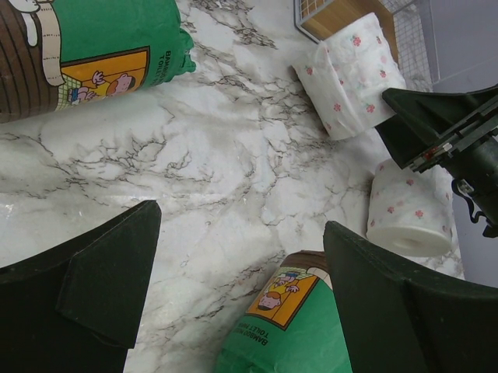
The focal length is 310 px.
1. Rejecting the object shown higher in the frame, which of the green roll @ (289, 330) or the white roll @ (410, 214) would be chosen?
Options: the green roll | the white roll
the green roll
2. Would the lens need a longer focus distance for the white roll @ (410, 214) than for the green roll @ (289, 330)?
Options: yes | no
yes
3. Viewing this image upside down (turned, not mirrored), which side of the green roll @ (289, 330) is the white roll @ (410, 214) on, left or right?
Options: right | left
left
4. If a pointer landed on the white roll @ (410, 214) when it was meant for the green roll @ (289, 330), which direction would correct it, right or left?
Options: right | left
left
